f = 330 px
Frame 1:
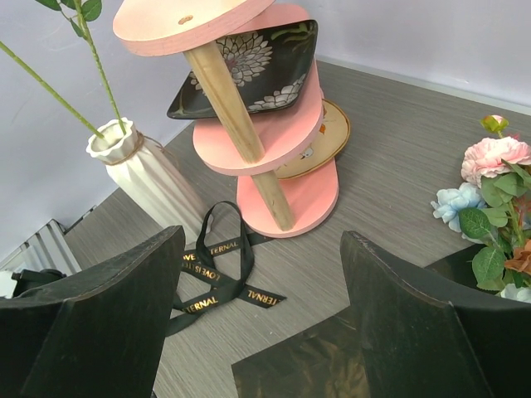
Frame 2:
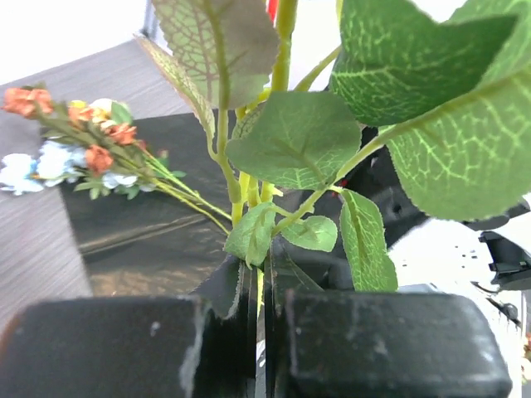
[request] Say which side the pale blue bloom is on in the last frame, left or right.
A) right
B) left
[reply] B)
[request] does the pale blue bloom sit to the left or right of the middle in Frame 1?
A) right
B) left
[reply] A)
